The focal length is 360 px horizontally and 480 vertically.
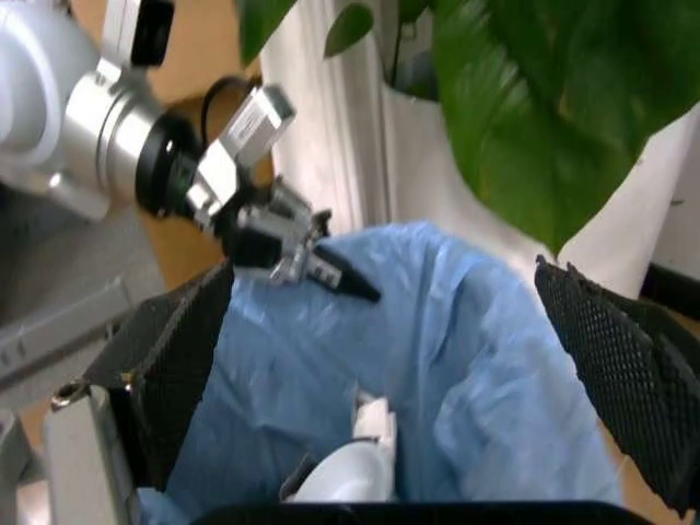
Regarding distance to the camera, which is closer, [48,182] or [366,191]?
[48,182]

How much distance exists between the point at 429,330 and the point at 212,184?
0.18 m

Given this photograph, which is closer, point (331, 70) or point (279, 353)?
point (279, 353)

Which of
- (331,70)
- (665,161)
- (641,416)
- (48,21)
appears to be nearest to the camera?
(641,416)

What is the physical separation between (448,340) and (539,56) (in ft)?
0.53

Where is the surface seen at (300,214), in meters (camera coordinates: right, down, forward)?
(-0.039, -0.031, 0.288)

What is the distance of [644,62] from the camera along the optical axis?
0.19 metres

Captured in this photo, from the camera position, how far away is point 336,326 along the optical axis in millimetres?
317

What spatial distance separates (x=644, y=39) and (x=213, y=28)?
0.73 metres

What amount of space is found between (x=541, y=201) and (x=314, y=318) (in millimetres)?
201

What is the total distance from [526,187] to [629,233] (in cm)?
19.5

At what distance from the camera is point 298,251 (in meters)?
0.28

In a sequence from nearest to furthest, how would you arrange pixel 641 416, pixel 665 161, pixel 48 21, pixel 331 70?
pixel 641 416 < pixel 48 21 < pixel 665 161 < pixel 331 70

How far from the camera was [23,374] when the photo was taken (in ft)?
2.48

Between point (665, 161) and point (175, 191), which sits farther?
point (665, 161)

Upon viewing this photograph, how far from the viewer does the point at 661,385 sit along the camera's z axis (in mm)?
72

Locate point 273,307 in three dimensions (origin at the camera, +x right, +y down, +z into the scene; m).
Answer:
(-0.065, 0.028, 0.306)

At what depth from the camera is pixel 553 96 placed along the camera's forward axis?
0.24 m

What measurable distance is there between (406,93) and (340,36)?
0.380 ft

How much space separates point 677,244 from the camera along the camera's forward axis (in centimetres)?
68.8

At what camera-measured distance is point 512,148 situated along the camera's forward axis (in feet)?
0.91

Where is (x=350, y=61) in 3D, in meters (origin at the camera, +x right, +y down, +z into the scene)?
(0.003, -0.281, 0.648)

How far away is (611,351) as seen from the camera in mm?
84
